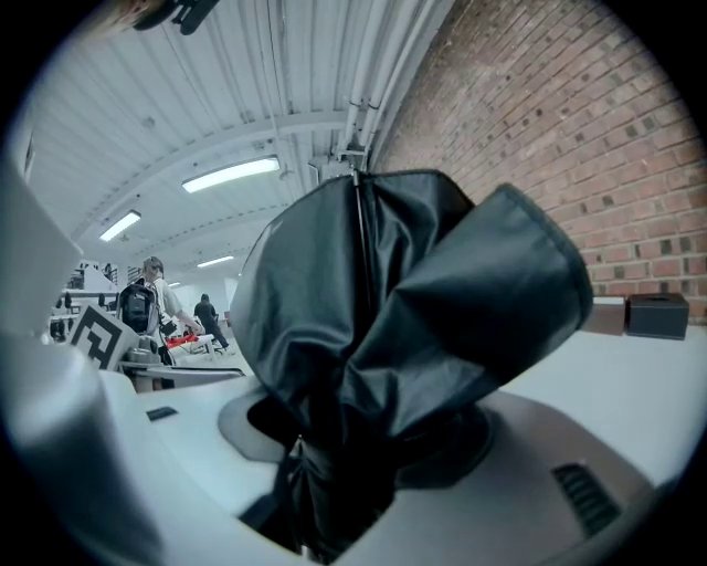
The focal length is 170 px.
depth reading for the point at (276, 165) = 5.1 feet
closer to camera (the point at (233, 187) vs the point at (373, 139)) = the point at (373, 139)
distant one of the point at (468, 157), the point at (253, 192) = the point at (253, 192)
